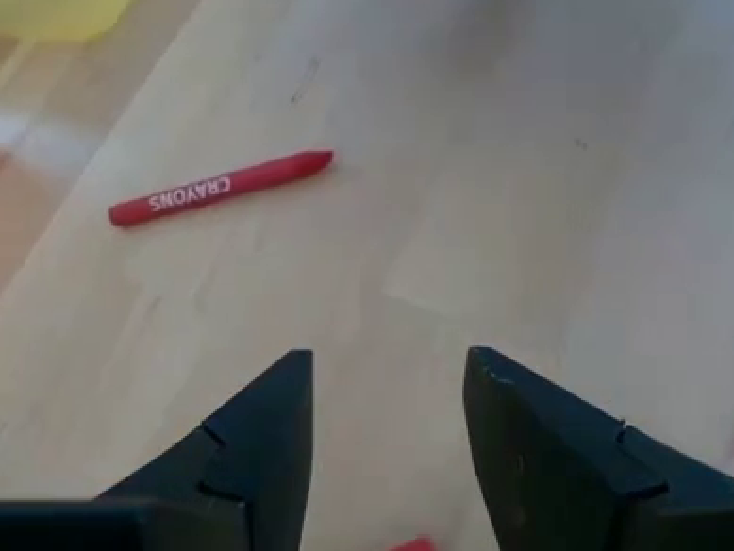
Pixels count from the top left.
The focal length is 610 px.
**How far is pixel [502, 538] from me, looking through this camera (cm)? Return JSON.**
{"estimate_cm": 8.9}

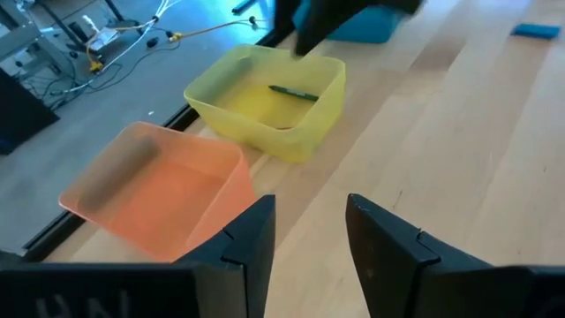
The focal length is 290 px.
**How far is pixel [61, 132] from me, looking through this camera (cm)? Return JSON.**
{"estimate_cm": 223.9}

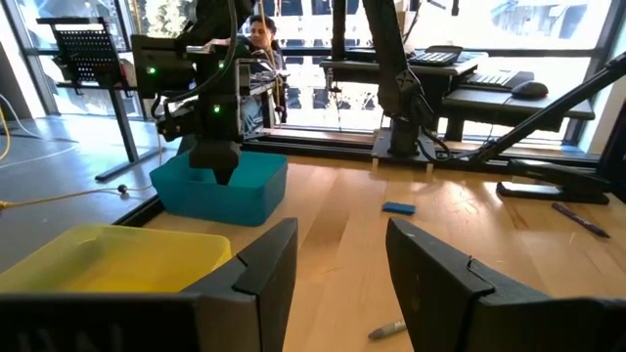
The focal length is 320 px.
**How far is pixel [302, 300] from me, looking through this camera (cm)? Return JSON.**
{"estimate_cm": 33.8}

